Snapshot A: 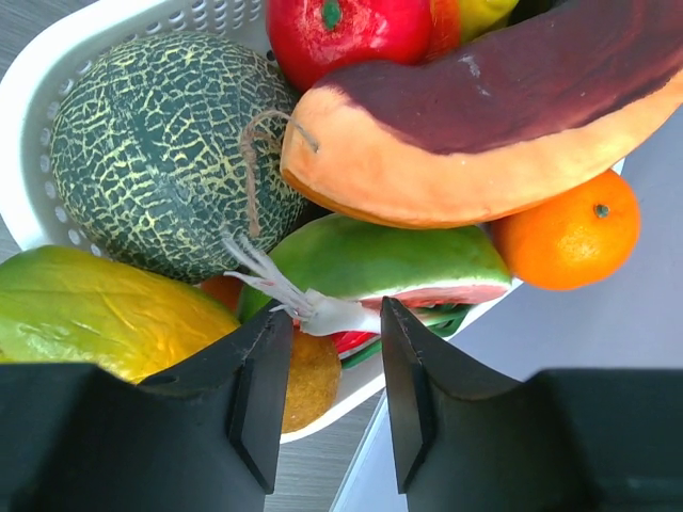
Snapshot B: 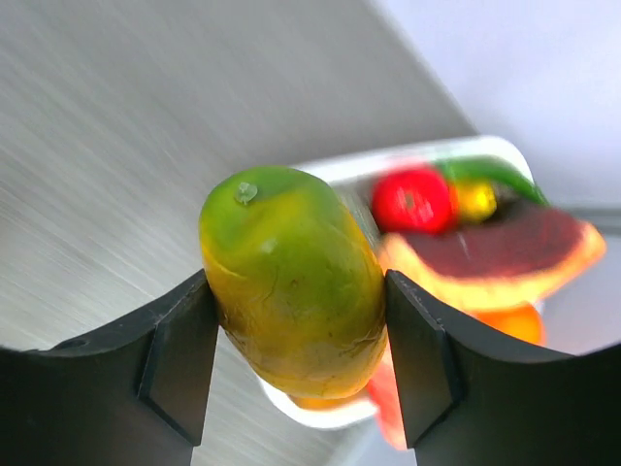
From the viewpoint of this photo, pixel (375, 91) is four hundred fifty-four millimetres away.
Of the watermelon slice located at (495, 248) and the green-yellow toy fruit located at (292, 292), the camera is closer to the green-yellow toy fruit.
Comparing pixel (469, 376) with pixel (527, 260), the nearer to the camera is pixel (469, 376).
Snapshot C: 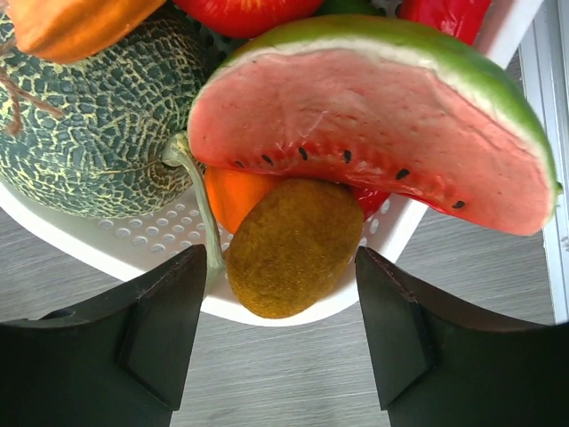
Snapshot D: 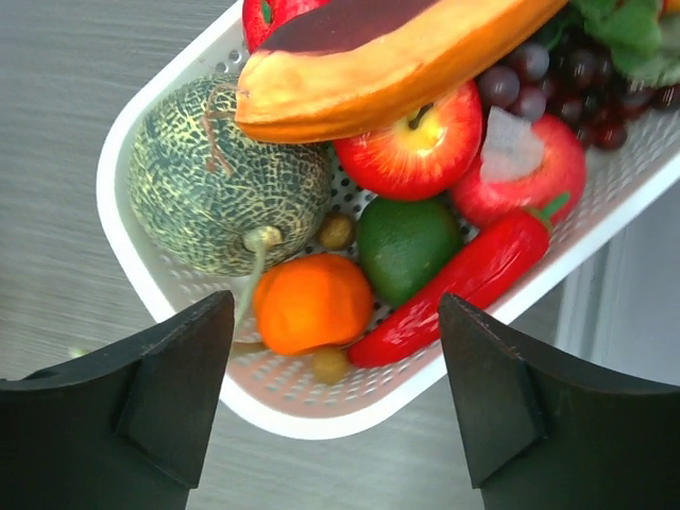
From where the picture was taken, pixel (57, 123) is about three hundred sixty-nine millimetres away.
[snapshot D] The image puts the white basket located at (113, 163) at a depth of two hundred fifty-four millimetres.
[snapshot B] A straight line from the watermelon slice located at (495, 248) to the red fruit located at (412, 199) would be ninety-two millimetres long.
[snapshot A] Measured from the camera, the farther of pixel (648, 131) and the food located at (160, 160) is pixel (648, 131).
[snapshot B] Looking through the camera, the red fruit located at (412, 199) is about three hundred forty millimetres away.
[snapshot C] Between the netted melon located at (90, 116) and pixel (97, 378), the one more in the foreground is pixel (97, 378).
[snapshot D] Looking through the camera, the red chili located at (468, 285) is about two hundred twenty millimetres away.
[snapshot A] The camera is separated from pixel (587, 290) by three hundred millimetres.
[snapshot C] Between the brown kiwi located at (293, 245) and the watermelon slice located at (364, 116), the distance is fifty-four millimetres.
